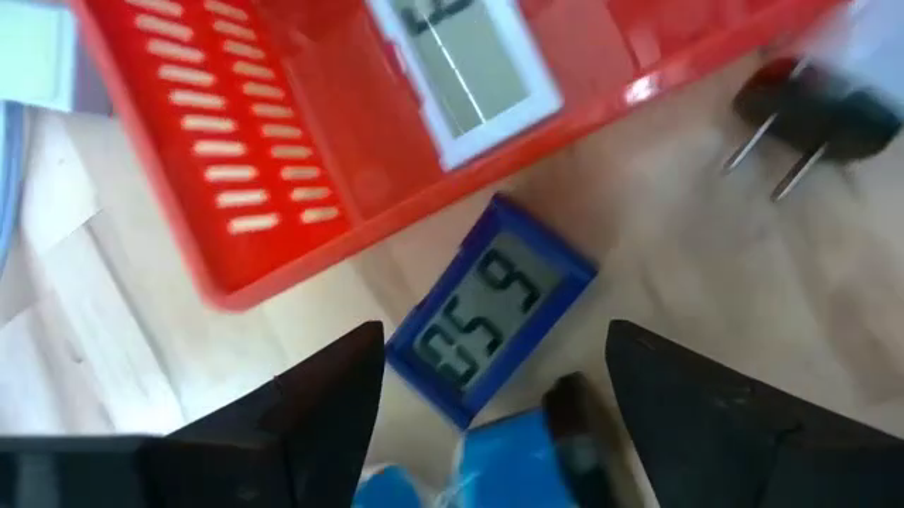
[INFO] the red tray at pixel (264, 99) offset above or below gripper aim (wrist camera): 54 mm up
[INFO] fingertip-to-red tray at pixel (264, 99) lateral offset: 67 mm left
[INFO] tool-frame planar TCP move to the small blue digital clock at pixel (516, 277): 6 mm right; 8 mm up
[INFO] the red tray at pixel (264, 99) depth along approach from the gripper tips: 47 mm
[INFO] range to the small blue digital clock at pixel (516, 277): 124 mm
